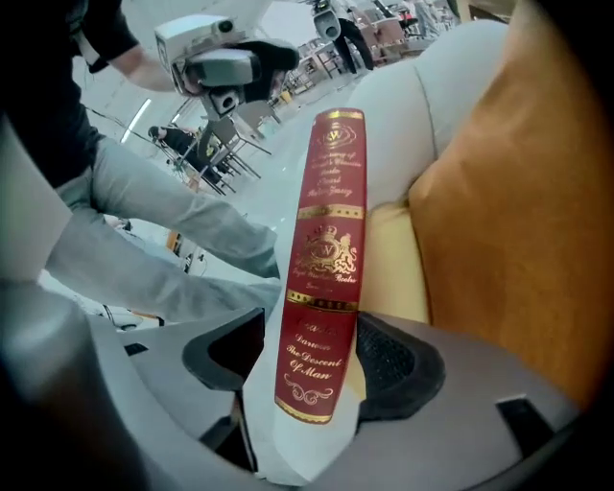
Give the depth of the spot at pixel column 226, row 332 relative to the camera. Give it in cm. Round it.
About 5 centimeters from the camera.
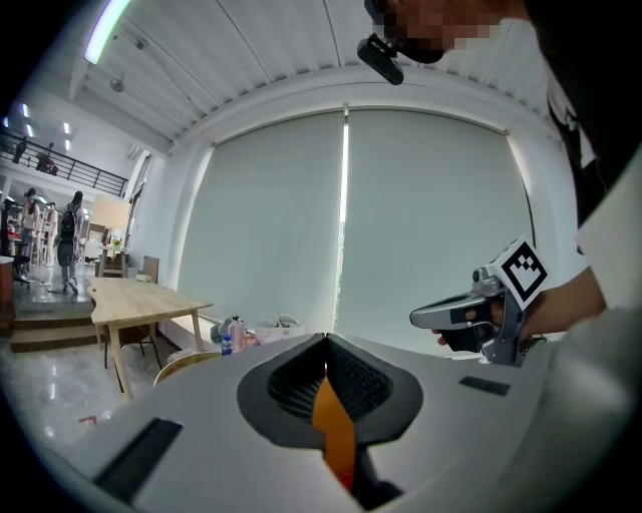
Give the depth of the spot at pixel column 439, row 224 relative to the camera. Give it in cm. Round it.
About 85 centimeters from the camera.
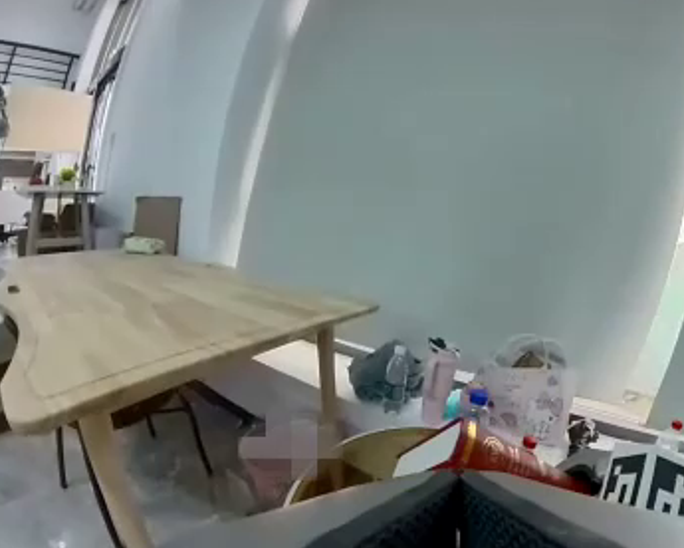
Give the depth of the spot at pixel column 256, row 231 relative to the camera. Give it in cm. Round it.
About 145 centimeters from the camera.
